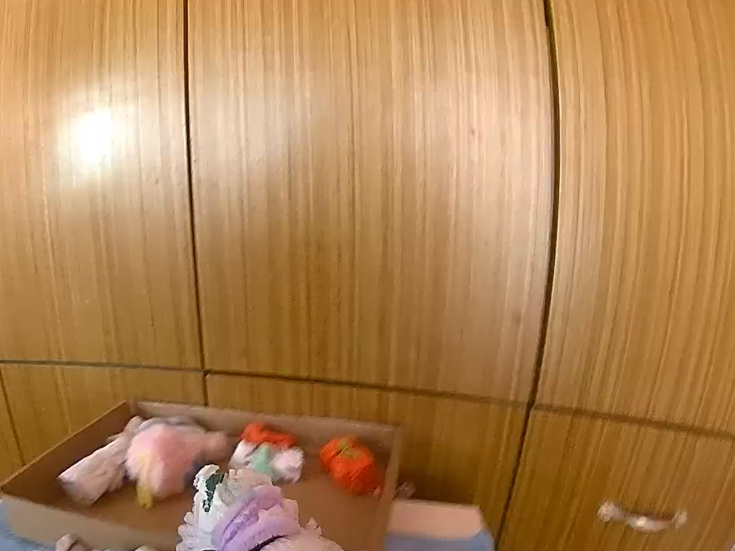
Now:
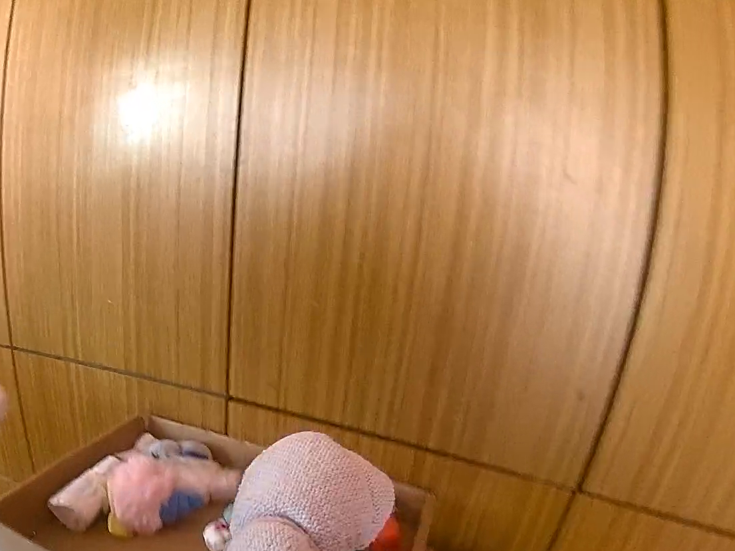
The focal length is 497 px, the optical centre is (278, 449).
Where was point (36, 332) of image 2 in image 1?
[20, 342]
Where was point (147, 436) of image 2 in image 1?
[135, 419]
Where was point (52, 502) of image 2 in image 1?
[62, 479]
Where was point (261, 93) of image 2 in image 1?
[204, 102]
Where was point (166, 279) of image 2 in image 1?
[138, 274]
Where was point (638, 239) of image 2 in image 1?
[544, 178]
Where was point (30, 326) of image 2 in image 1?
[13, 338]
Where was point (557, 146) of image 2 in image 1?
[462, 111]
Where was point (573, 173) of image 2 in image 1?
[479, 131]
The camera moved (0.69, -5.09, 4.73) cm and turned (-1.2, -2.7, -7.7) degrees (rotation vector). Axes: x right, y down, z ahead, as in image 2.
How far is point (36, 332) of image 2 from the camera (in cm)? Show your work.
Same point in image 1: (20, 342)
Lens distortion: too large to triangulate
Depth ≈ 54.5 cm
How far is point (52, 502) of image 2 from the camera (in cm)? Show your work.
Same point in image 1: (62, 479)
Lens distortion: too large to triangulate
Depth ≈ 37.7 cm
